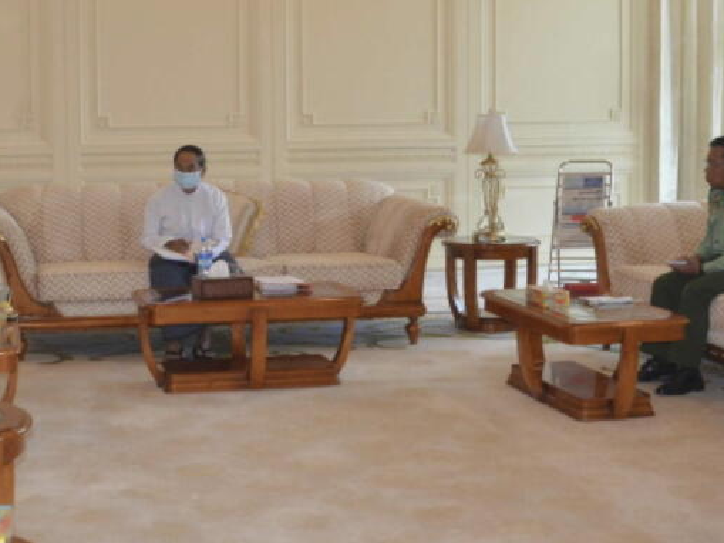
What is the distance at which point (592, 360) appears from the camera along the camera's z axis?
7.66 metres

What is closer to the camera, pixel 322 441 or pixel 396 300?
pixel 322 441

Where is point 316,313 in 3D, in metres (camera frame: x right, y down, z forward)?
(-0.21, 0.19, 6.64)

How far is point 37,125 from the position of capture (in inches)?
361

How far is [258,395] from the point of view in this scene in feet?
21.9

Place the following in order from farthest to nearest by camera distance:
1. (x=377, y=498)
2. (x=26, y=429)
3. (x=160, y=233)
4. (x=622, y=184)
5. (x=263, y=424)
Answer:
1. (x=622, y=184)
2. (x=160, y=233)
3. (x=263, y=424)
4. (x=377, y=498)
5. (x=26, y=429)

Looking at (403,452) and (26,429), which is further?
(403,452)

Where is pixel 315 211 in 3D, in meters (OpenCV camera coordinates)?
(-0.28, -0.36, 8.50)

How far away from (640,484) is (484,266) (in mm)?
5092

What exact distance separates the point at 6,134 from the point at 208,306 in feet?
10.5

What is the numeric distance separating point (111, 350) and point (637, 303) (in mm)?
2873

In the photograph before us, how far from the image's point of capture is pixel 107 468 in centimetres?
535

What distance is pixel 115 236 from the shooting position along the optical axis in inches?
318

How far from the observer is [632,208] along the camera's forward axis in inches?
313

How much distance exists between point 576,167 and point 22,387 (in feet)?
16.1

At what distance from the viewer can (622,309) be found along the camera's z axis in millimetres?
6367

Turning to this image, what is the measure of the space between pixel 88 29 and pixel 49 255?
196cm

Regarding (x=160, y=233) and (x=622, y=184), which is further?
(x=622, y=184)

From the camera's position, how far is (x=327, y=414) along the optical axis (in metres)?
6.30

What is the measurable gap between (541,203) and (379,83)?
1471 mm

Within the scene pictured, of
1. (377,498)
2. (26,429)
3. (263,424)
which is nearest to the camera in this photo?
(26,429)

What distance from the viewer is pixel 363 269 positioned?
25.7 feet

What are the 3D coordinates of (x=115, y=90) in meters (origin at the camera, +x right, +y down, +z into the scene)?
(-1.62, -1.19, 9.29)
